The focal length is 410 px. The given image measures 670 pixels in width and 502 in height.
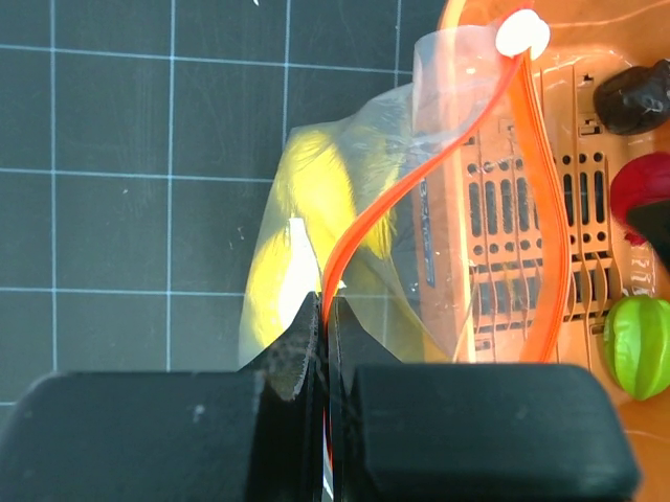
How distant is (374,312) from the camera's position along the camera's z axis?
0.402 meters

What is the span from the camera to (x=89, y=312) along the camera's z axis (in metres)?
0.379

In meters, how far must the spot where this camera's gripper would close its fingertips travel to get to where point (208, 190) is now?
0.269

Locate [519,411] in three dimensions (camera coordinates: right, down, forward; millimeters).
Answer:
(14, 12, 32)

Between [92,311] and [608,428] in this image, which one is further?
[92,311]

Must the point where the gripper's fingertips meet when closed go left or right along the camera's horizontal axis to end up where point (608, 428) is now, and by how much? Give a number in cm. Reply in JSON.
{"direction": "right", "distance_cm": 2.5}

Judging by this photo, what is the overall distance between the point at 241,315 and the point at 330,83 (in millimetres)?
234

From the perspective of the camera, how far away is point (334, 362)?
0.281 feet

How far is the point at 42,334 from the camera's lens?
0.377 meters

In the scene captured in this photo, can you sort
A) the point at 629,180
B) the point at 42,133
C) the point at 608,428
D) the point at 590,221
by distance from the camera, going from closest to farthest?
the point at 608,428, the point at 629,180, the point at 42,133, the point at 590,221

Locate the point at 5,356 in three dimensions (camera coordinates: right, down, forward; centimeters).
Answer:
(-30.5, 9.5, 37.5)

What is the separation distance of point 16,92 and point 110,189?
11.5 centimetres

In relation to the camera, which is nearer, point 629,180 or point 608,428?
point 608,428

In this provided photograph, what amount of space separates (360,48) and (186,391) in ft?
1.330

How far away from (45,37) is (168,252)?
8.49 inches

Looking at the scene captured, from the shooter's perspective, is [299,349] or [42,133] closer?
[299,349]

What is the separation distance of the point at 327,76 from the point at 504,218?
21.0 centimetres

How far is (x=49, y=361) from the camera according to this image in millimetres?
379

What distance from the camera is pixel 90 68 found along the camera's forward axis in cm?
36.3

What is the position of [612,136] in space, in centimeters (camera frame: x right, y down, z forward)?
(26.6, -11.2, 39.0)

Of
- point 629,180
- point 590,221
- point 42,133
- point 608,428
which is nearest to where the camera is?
point 608,428

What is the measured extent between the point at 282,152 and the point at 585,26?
284 millimetres

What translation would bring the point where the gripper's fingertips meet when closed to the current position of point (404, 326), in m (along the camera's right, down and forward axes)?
(0.071, 0.054, 0.255)

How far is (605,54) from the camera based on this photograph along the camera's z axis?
0.381 metres

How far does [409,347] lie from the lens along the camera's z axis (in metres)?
0.405

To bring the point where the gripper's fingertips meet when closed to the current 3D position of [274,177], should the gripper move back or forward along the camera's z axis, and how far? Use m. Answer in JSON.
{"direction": "forward", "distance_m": 0.234}

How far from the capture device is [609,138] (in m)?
0.390
